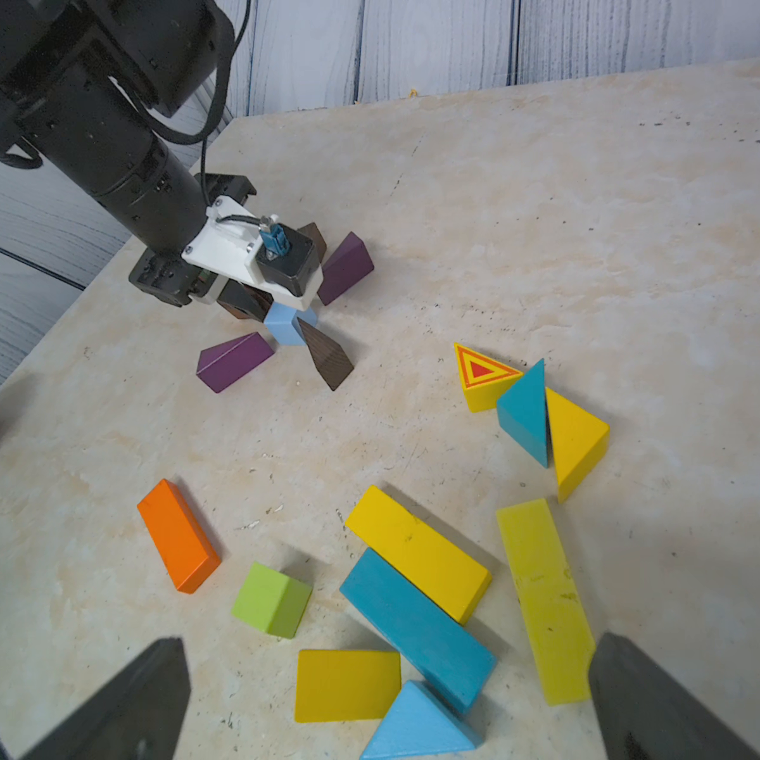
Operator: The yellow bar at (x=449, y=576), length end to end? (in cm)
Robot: 8.7
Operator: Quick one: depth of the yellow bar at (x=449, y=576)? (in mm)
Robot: 230
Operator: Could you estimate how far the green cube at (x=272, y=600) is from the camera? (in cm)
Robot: 24.0
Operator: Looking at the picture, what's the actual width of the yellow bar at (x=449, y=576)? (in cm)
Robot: 2.9
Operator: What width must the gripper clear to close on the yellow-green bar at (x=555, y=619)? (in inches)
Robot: 1.1
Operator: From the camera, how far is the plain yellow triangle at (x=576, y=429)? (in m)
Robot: 0.232
